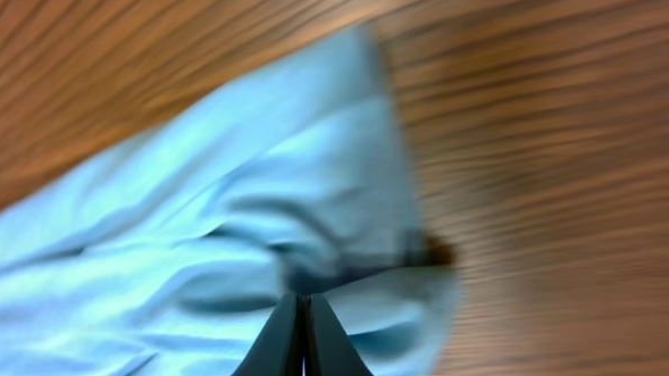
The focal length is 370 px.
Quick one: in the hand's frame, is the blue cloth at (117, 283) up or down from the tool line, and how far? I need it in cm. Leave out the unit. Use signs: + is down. 7.5
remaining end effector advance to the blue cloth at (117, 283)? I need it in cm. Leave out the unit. 9.8
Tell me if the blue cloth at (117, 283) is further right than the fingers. No.
